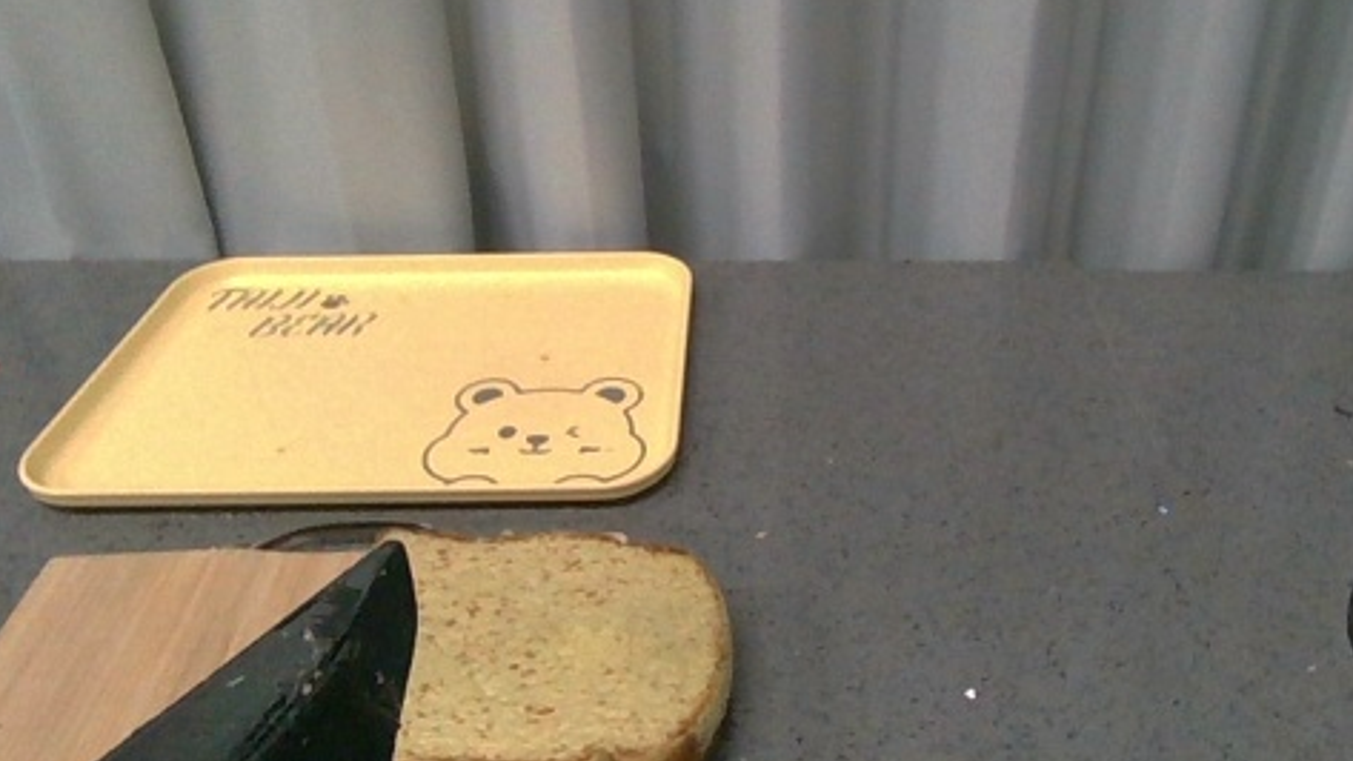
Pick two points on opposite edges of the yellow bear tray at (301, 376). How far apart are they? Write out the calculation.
Real size ≈ 31.8 cm
Edge pixels: (82, 385), (683, 375)
Size in the image = sqrt((683 - 82)^2 + (385 - 375)^2) = 601 px
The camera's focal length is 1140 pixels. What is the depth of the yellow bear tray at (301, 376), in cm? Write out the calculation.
Distance from the camera = focal length * real size / size in the image = 1140 * 31.8 / 601 = 60.3 cm
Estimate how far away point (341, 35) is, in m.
0.64
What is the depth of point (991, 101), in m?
0.68
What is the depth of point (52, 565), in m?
0.47
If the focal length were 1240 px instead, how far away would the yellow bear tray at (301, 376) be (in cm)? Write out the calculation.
Distance from the camera = focal length * real size / size in the image = 1240 * 31.8 / 601 = 65.6 cm
